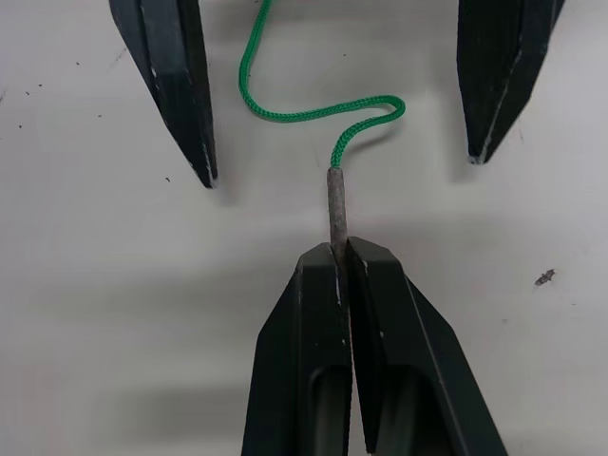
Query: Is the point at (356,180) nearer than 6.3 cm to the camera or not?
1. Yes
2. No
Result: 2. No
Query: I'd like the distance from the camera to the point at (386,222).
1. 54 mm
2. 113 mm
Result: 2. 113 mm
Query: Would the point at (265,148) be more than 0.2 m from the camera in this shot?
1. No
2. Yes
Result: 1. No
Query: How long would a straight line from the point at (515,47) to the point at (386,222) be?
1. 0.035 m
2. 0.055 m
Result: 2. 0.055 m
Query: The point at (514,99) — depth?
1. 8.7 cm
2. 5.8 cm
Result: 1. 8.7 cm
